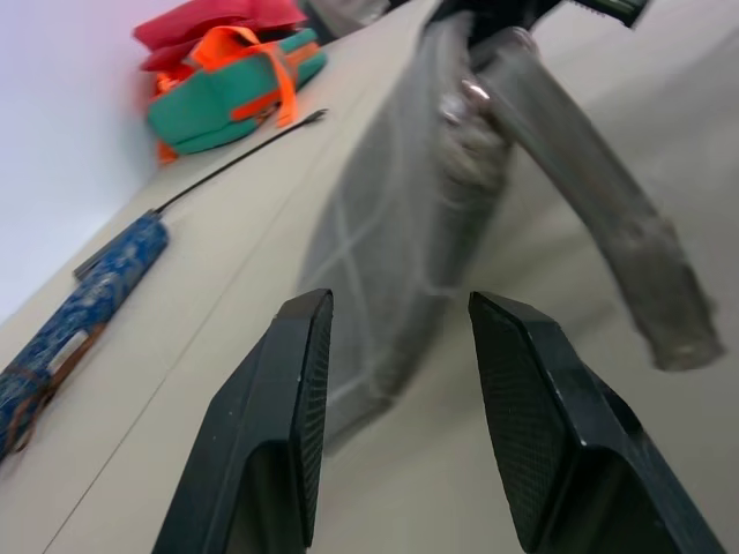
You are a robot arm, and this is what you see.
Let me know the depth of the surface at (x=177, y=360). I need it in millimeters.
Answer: 288 millimeters
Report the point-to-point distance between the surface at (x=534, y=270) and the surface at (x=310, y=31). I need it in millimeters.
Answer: 619 millimeters
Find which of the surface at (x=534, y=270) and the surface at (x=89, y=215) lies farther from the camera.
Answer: the surface at (x=89, y=215)
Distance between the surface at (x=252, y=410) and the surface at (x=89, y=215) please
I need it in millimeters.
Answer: 680 millimeters
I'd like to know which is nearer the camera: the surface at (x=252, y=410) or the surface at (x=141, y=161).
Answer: the surface at (x=252, y=410)
